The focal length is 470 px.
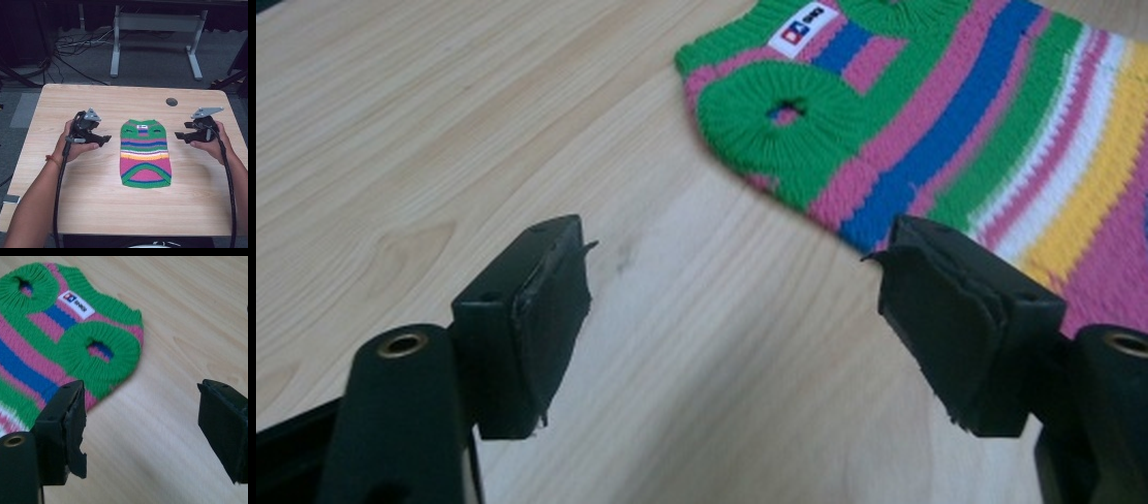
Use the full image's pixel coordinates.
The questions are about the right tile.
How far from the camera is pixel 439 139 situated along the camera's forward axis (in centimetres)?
19.4

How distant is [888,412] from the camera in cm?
14.2

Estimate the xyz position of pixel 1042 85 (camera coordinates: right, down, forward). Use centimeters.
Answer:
(14.4, -7.1, 19.6)

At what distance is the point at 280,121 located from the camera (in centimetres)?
19.8

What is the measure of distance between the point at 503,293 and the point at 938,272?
0.074m

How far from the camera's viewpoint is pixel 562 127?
0.197 meters

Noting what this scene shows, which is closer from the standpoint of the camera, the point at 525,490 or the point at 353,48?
the point at 525,490

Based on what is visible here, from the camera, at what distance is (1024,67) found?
0.655ft

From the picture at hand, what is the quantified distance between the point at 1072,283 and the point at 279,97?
325 millimetres

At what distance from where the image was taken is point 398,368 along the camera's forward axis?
63 mm

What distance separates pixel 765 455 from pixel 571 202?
0.112 m

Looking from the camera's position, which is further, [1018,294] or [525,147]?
[525,147]

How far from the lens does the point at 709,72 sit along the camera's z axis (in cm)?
19.9

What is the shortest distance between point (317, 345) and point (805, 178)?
18.0 cm

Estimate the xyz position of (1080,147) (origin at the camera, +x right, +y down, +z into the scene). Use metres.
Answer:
(0.148, -0.041, 0.181)

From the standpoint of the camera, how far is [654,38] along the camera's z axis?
0.731 ft
